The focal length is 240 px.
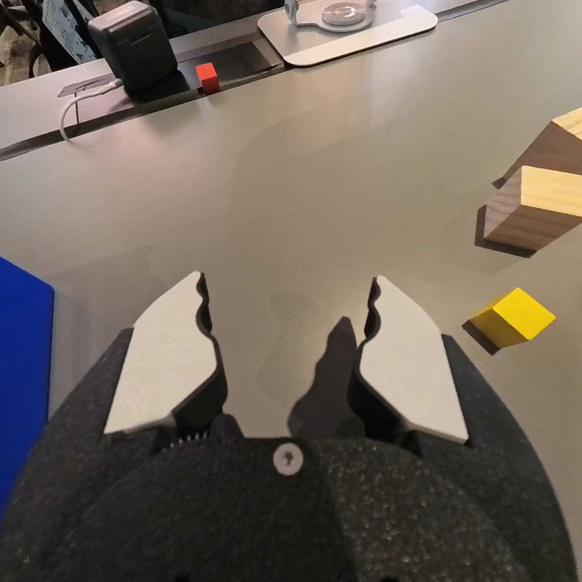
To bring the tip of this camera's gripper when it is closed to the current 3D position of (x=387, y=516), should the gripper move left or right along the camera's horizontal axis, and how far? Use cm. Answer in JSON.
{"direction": "right", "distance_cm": 1.7}

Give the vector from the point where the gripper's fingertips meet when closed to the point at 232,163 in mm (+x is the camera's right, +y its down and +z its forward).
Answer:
(-60, -122, 110)

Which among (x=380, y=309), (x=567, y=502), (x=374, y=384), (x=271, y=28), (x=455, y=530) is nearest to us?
(x=455, y=530)

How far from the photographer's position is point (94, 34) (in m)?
0.28

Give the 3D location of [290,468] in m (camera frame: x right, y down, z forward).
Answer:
(0.000, 0.037, 0.052)

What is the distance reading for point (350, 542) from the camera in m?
0.04

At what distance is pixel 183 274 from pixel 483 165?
291mm

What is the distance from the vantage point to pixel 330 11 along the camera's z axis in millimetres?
348

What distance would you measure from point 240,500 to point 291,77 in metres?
0.41

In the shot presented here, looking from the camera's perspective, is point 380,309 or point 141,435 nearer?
point 141,435

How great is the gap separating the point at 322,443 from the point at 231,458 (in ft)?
0.06

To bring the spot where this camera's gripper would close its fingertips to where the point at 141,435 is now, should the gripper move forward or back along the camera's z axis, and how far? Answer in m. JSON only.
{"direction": "back", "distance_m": 0.087}

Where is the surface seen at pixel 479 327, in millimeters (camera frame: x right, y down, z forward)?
(128, 25, 166)

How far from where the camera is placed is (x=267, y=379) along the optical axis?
0.540ft

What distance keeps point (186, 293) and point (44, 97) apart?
0.45 m

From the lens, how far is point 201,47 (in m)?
0.36

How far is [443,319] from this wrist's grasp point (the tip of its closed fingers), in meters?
0.12

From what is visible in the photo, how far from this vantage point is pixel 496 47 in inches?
12.10

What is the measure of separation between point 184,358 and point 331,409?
0.371 ft

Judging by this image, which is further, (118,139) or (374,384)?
(118,139)

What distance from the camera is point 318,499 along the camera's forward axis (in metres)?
0.04

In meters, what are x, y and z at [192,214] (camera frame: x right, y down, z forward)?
(-0.092, -0.072, 0.228)

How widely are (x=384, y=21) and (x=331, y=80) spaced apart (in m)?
0.15

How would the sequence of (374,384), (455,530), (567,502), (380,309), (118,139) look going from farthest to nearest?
(118,139) → (567,502) → (380,309) → (374,384) → (455,530)

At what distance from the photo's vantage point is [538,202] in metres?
0.16

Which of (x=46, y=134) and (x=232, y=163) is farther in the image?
(x=46, y=134)

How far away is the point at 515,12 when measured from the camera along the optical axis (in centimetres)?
33.9
